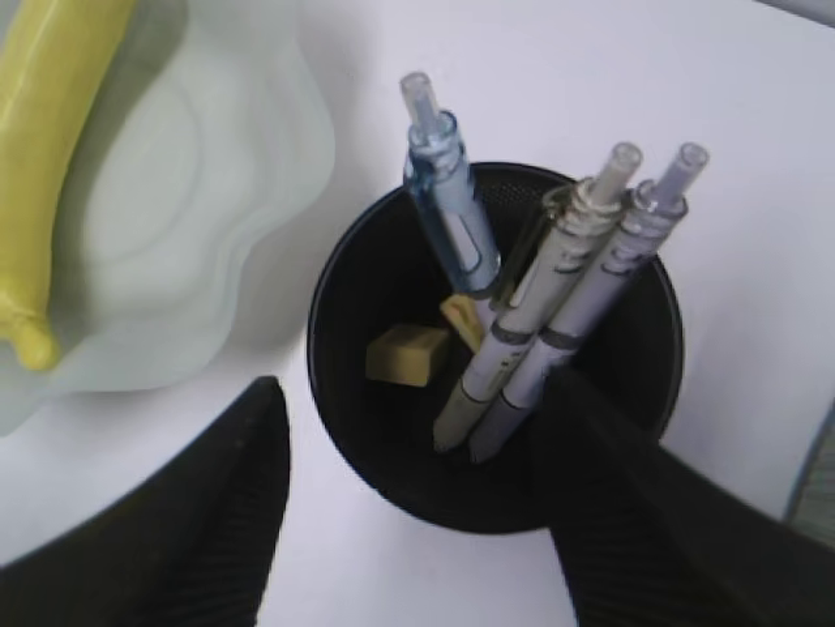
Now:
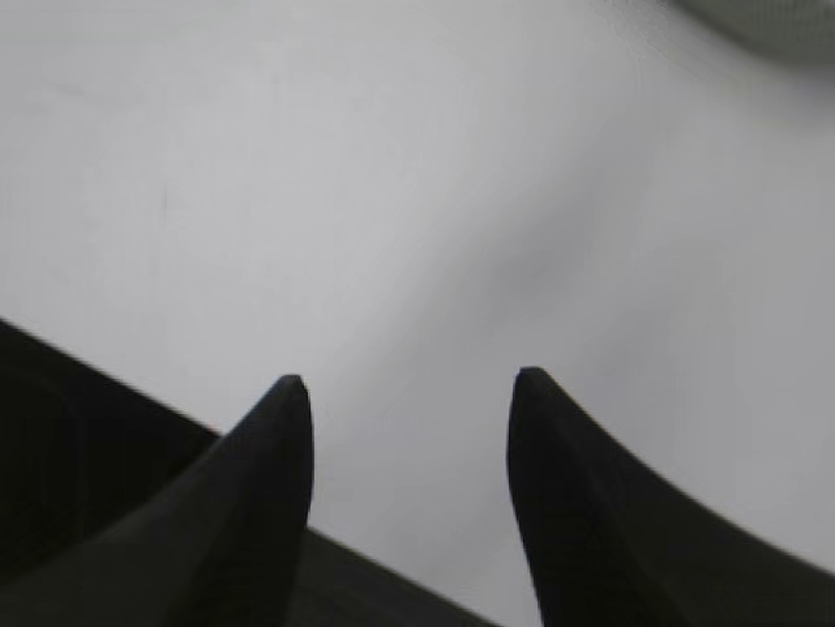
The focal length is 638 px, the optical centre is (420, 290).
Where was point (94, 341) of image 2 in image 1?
out of view
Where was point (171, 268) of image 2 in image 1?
out of view
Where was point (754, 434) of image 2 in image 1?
out of view
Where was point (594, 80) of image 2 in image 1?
out of view
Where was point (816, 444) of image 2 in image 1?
out of view
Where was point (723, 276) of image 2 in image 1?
out of view
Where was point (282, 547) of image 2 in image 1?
on the gripper
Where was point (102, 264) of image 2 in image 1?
out of view
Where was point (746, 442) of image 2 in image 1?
out of view
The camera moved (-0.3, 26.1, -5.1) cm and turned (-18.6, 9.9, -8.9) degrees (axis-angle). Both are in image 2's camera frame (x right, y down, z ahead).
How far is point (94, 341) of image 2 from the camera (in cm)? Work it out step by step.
In image 1: out of view, so can't triangulate
Depth ~ 33.3 cm
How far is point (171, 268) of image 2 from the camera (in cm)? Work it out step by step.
In image 1: out of view, so can't triangulate
Depth ~ 32.9 cm
